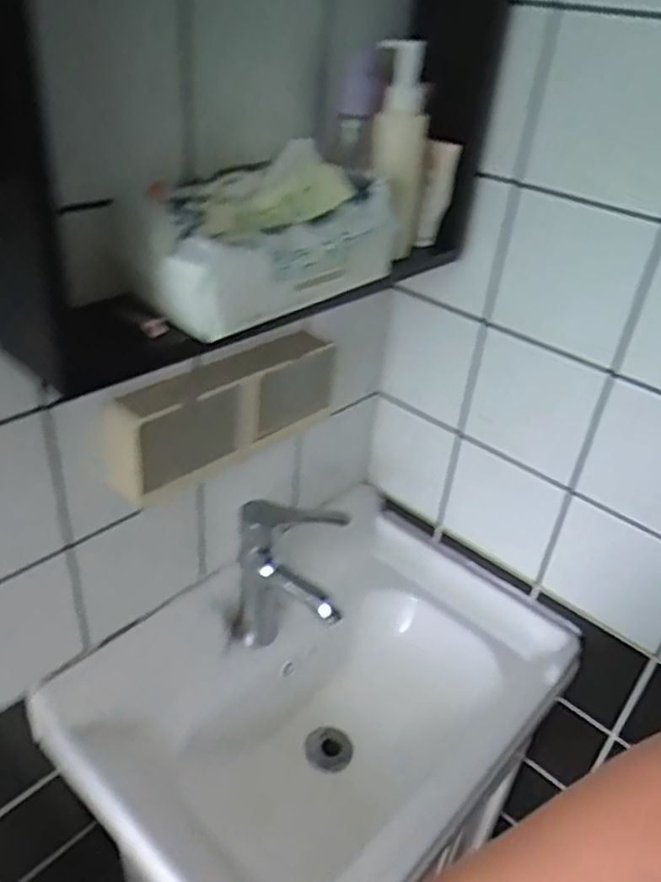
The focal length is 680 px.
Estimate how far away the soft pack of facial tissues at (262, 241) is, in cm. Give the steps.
Endpoints: (157, 281), (389, 189)
Physical size ≈ 19.7 cm
Apparent size = sqrt((389 - 157)^2 + (281 - 189)^2) = 250 px
Distance = focal length * physical size / apparent size = 680 * 19.7 / 250 = 53.6 cm
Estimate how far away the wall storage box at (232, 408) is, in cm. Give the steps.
Endpoints: (104, 465), (335, 355)
Physical size ≈ 25.0 cm
Apparent size = sqrt((335 - 104)^2 + (465 - 355)^2) = 256 px
Distance = focal length * physical size / apparent size = 680 * 25.0 / 256 = 66.4 cm
